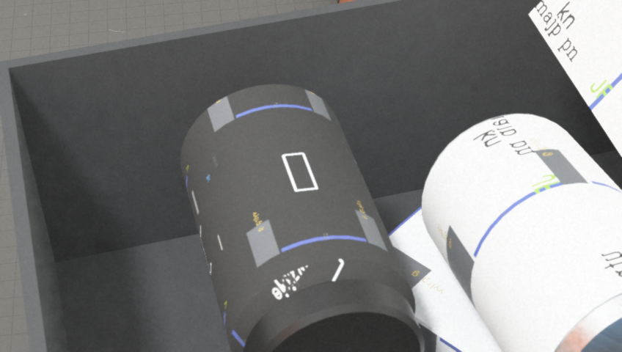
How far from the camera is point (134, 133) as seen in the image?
543 mm

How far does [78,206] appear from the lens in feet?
1.85

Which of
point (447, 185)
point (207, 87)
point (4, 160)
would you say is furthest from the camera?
point (4, 160)

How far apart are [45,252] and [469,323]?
0.17m

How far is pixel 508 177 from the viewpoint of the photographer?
0.43 meters

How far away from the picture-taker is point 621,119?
458 mm

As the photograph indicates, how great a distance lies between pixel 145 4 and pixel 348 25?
0.775ft

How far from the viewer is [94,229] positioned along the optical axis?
575mm

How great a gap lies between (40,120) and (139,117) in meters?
0.04

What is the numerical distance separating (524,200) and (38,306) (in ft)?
0.54

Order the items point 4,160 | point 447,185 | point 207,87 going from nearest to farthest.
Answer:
point 447,185
point 207,87
point 4,160

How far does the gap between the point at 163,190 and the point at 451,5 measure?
15.5cm

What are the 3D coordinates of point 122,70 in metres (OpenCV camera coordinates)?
(-0.079, -0.044, 0.518)

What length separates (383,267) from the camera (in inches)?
16.61

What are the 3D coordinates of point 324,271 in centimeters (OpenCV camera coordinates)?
(0.5, 3.2, 41.3)

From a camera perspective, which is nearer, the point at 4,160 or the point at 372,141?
the point at 372,141

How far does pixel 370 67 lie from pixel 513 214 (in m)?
0.16

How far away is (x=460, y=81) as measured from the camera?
571 millimetres

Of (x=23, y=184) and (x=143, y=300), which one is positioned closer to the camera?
(x=23, y=184)

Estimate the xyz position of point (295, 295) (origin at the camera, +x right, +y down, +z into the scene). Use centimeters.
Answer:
(-0.5, 4.0, 40.9)

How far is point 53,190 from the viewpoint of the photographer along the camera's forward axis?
0.55m

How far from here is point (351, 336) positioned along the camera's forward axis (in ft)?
1.35

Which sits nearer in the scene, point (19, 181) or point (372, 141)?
point (19, 181)
